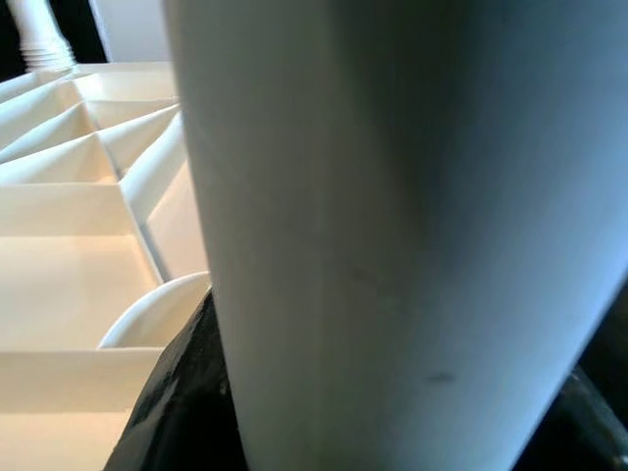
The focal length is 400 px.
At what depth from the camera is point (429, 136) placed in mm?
42

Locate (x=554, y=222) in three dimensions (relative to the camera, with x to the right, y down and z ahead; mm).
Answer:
(29, -1, 48)

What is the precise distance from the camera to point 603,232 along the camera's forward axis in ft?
0.169

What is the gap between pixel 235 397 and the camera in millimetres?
60

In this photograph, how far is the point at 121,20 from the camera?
0.471 m

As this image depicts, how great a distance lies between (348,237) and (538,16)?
3.0 cm

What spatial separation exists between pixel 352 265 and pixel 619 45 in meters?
0.037

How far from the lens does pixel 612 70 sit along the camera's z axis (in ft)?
0.136

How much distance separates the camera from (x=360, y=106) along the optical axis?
42mm

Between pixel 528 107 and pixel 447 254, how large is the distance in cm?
1.8

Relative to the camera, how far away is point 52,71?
370mm

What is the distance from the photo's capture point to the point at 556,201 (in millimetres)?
47

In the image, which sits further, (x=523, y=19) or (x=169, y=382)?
(x=169, y=382)

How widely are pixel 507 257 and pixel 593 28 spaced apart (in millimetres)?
26

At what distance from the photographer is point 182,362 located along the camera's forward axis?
60 mm

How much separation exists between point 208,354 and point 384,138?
1.65 inches

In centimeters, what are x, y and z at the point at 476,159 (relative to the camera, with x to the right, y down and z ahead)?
(1.8, -0.8, 4.3)

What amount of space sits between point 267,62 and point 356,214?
0.020 m

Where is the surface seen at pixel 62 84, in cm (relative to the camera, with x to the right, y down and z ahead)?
(-19.7, -11.4, 30.6)
